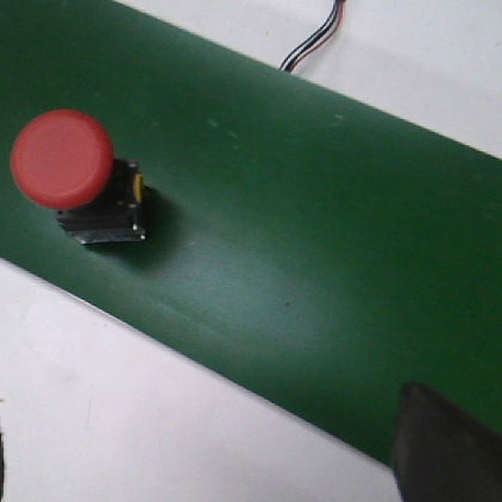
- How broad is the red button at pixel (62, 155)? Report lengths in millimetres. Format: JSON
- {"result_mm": 36}
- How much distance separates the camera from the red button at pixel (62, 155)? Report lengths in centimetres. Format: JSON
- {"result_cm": 21.1}
